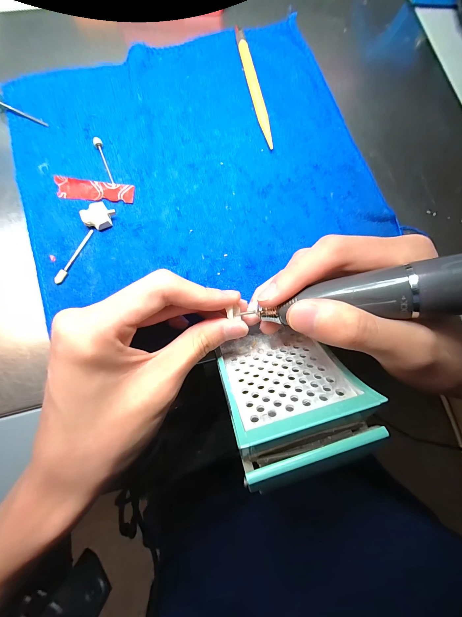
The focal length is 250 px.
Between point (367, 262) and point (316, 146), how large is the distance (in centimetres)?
15.4

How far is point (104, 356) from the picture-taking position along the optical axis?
0.380 ft

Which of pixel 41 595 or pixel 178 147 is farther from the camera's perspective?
pixel 178 147

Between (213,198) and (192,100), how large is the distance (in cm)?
9.8

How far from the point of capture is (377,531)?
234mm

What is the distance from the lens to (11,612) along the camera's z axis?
0.465 feet

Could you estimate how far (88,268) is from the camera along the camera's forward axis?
0.633 feet

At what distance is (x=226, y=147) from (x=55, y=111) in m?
0.149

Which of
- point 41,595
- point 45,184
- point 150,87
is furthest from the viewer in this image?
point 150,87

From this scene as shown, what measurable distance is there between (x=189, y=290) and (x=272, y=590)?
1.030 ft

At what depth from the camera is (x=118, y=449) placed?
125mm

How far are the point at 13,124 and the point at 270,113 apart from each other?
0.219 meters

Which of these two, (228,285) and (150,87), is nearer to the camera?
(228,285)

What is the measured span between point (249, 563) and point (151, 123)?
0.453m

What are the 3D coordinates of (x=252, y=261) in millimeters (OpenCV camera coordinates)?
(18, -38, 203)

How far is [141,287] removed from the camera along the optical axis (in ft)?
0.416

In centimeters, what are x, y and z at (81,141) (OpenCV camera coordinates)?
(-12.6, -14.0, 21.2)

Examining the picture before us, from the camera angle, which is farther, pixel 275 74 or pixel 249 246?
pixel 275 74

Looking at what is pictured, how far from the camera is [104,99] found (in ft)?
0.722

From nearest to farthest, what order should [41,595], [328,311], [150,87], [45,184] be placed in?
[328,311] < [41,595] < [45,184] < [150,87]

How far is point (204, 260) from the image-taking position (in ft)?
0.655

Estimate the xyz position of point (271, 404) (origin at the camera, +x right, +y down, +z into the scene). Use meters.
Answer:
(0.023, 0.054, 0.142)

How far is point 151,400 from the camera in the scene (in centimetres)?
13.1
